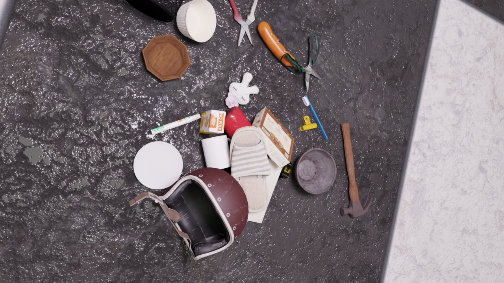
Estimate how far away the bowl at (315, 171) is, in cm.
116.4
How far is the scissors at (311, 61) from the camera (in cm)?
115.6
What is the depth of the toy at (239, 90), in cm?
109.5
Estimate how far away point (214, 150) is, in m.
1.023
